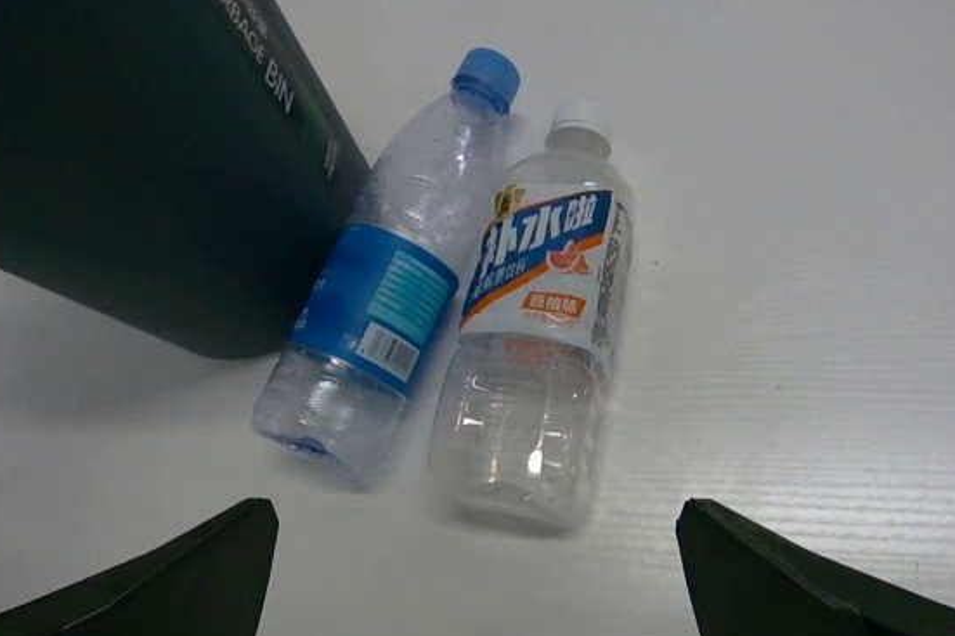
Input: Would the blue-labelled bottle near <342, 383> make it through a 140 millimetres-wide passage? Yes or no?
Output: yes
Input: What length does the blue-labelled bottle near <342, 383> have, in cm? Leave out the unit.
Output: 22.0
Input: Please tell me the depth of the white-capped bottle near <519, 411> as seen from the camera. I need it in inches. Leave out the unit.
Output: 10.9
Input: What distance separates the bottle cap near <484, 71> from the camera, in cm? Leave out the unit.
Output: 34.0
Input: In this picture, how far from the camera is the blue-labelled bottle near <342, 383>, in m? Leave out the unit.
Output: 0.306
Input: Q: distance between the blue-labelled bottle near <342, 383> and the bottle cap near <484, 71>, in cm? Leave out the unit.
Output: 17.4
